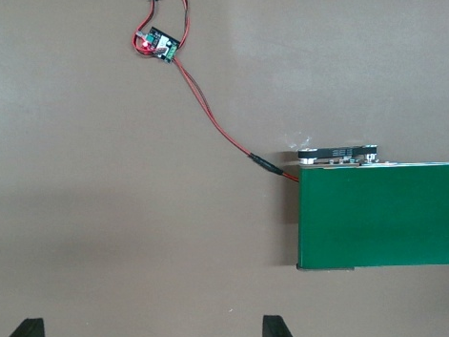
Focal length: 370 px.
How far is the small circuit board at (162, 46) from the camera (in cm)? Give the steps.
Actual size ≈ 4.8 cm
Edge pixels: (146, 37), (174, 53)
Apparent size = sqrt((174 - 146)^2 + (53 - 37)^2) = 32 px
Distance from the camera = focal length * actual size / apparent size = 370 * 4.8 / 32 = 55.5 cm
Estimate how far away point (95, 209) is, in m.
0.611
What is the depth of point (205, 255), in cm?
61.9
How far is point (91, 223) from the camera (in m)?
0.615
